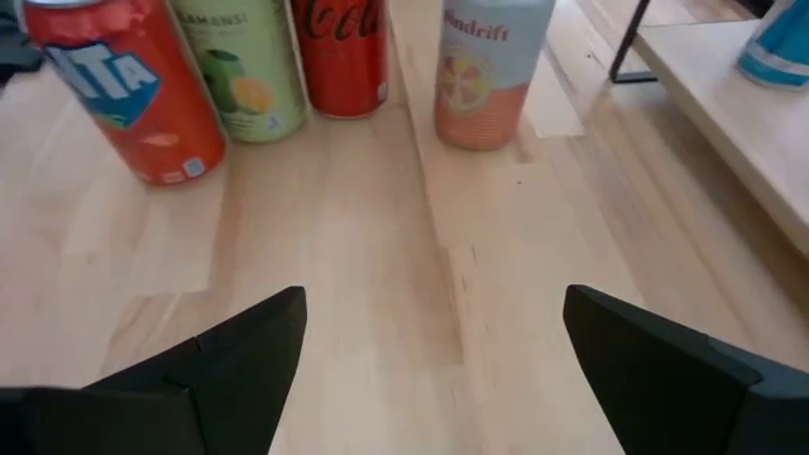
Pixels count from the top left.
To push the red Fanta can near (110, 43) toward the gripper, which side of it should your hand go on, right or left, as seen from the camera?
left
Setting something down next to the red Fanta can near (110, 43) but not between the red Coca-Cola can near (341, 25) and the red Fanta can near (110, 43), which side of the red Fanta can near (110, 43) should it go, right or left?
left
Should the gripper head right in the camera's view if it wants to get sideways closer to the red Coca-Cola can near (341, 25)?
no
